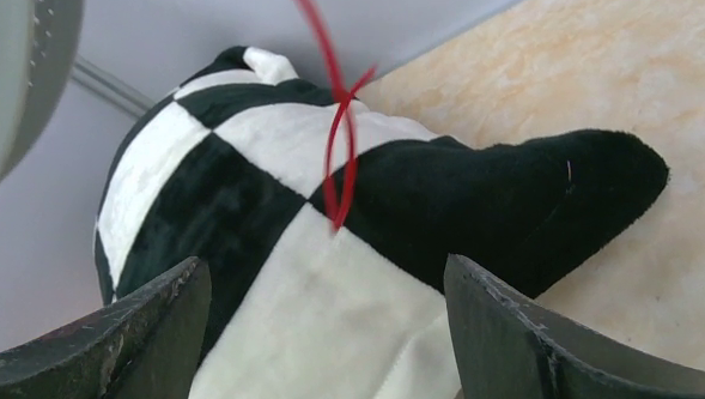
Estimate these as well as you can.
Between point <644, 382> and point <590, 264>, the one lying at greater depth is point <590, 264>.
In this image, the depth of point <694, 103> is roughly 339 millimeters.
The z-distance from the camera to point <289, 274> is 293 millimeters.
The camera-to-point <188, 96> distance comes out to 519 millimeters.
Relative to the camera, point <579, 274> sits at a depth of 339 millimeters.
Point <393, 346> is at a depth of 292 millimeters.
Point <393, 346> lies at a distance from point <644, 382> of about 234 millimeters.
